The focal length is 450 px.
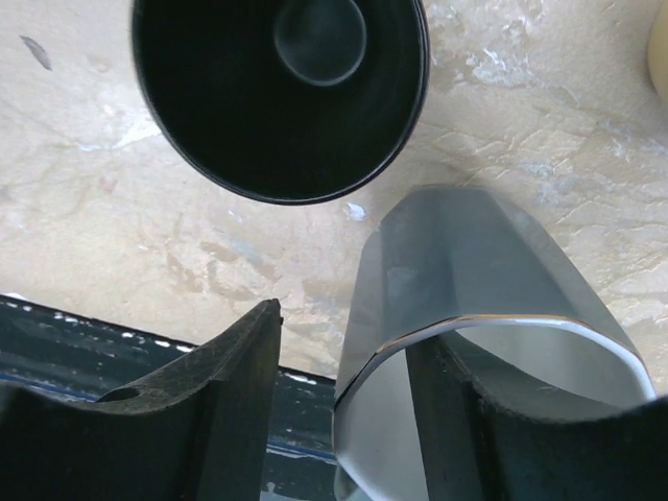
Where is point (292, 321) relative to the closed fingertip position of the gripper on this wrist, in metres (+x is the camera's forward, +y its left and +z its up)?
(0.100, 0.024, -0.011)

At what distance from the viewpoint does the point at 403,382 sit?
159mm

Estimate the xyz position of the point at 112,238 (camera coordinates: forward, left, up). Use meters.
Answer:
(0.233, 0.113, 0.006)

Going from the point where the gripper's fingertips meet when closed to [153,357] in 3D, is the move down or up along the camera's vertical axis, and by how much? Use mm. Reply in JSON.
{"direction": "down", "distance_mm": 35}

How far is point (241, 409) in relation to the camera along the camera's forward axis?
3.58 inches

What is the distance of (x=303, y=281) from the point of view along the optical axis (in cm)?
23.4

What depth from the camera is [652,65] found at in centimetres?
15.8

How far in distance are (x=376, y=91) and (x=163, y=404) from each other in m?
0.118

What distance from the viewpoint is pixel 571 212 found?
0.655 ft

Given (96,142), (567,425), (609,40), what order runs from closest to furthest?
1. (567,425)
2. (609,40)
3. (96,142)

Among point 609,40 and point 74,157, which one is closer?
point 609,40

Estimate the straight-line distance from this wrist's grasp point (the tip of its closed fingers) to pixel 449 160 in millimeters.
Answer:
94

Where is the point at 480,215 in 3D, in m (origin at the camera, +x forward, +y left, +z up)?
(0.156, -0.051, 0.012)

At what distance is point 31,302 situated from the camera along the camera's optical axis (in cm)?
26.2

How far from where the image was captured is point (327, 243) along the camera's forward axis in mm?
222

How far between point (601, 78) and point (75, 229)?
24.9 cm

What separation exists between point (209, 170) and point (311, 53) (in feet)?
0.273

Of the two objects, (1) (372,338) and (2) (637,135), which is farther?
(2) (637,135)

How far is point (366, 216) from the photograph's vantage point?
0.695ft

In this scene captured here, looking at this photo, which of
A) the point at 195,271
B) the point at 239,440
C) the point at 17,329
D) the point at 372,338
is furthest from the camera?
the point at 17,329

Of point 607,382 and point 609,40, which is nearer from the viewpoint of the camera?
point 607,382

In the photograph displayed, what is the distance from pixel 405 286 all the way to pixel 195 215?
133 millimetres

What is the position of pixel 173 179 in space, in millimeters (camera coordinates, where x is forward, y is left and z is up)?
(213, 75, 33)

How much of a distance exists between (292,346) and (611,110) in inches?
7.49

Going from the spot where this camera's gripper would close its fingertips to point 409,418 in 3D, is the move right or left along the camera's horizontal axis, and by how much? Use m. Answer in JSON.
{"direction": "right", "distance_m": 0.024}

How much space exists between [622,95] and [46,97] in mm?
241

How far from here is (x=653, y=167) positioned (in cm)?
18.6
